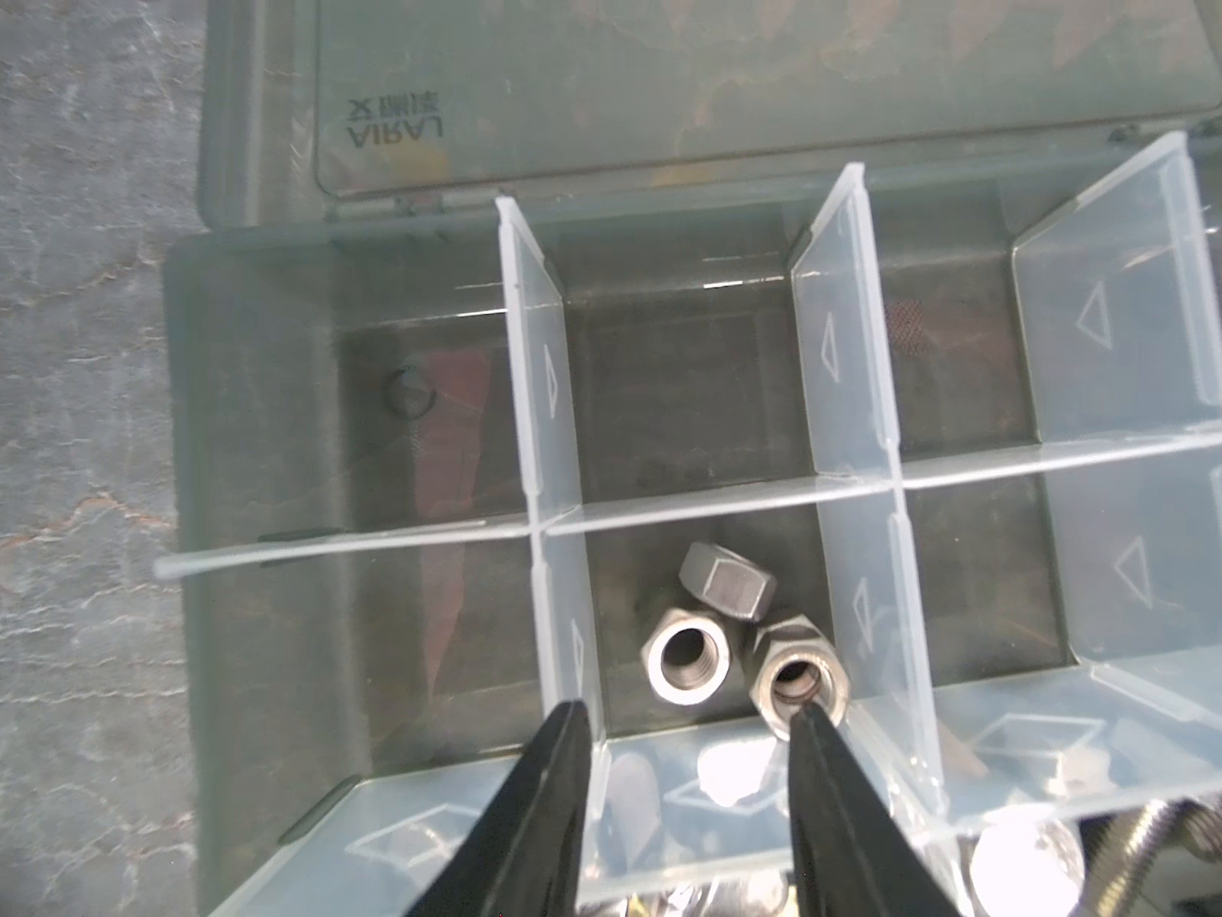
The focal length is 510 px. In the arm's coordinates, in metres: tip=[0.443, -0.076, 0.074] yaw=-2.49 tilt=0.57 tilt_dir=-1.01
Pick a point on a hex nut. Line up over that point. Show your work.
Hex nut: at (793, 666)
Going straight down, the gripper lands at: (668, 659)
Error right in the image: about 0.033 m
Error up in the image: about -0.001 m
Image right, in the arm's axes = (cos(yaw), sin(yaw)) = (cos(-2.49), sin(-2.49)) = (-0.795, -0.606)
Image up, in the arm's axes = (-sin(yaw), cos(yaw)) = (0.606, -0.795)
Move = error right * image right + error up * image up = 0.033 * (-0.795, -0.606) + (-0.001) * (0.606, -0.795) = (-0.027, -0.019) m
New position = tip + move = (0.443, -0.076) + (-0.027, -0.019) = (0.416, -0.095) m
Length of the move = sqrt((-0.027)^2 + (-0.019)^2) = 0.033 m
Lined up already (within 0.02 m)? 0.033 >= 0.02, so no
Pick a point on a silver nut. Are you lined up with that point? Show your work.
Silver nut: at (722, 578)
Going straight down, the gripper lands at: (668, 659)
Error right in the image: about 0.015 m
Error up in the image: about 0.021 m
Image right, in the arm's axes = (cos(yaw), sin(yaw)) = (cos(-2.49), sin(-2.49)) = (-0.795, -0.606)
Image up, in the arm's axes = (-sin(yaw), cos(yaw)) = (0.606, -0.795)
Move = error right * image right + error up * image up = 0.015 * (-0.795, -0.606) + 0.021 * (0.606, -0.795) = (0.001, -0.026) m
New position = tip + move = (0.443, -0.076) + (0.001, -0.026) = (0.444, -0.102) m
Length of the move = sqrt(0.001^2 + (-0.026)^2) = 0.026 m
Lined up (within 0.02 m)? 0.026 >= 0.02, so no
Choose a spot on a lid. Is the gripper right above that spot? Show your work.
Lid: at (376, 106)
Going straight down, the gripper lands at: (668, 659)
Error right in the image: about -0.083 m
Error up in the image: about 0.145 m
Image right, in the arm's axes = (cos(yaw), sin(yaw)) = (cos(-2.49), sin(-2.49)) = (-0.795, -0.606)
Image up, in the arm's axes = (-sin(yaw), cos(yaw)) = (0.606, -0.795)
Move = error right * image right + error up * image up = -0.083 * (-0.795, -0.606) + 0.145 * (0.606, -0.795) = (0.154, -0.065) m
New position = tip + move = (0.443, -0.076) + (0.154, -0.065) = (0.597, -0.141) m
Length of the move = sqrt(0.154^2 + (-0.065)^2) = 0.167 m
Lined up (within 0.02 m)? 0.167 >= 0.02, so no
